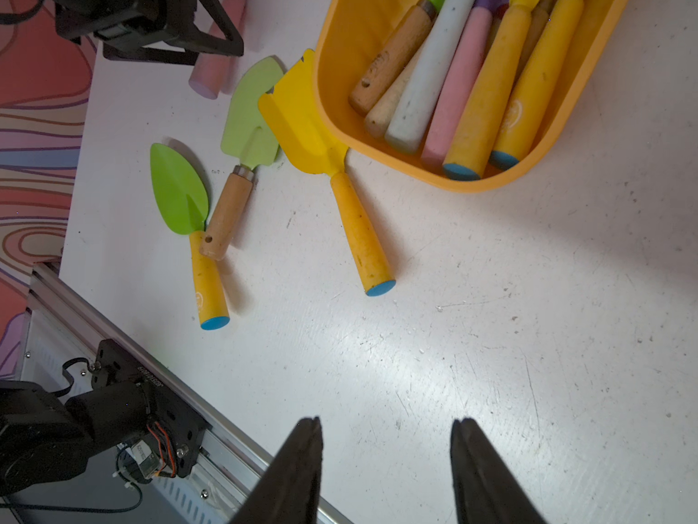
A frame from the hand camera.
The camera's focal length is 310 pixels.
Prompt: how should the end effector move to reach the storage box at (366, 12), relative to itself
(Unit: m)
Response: left 0.022m / up 0.142m / forward 0.222m

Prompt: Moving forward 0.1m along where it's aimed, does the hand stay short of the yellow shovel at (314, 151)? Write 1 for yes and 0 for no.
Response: 1

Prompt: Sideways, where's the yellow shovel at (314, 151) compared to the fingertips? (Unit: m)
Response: left 0.075m

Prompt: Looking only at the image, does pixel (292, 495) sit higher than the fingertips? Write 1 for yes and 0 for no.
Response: 0

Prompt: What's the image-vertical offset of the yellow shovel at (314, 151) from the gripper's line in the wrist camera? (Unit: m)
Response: up 0.046m

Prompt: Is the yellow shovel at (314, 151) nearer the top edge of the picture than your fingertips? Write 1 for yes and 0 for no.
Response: 1

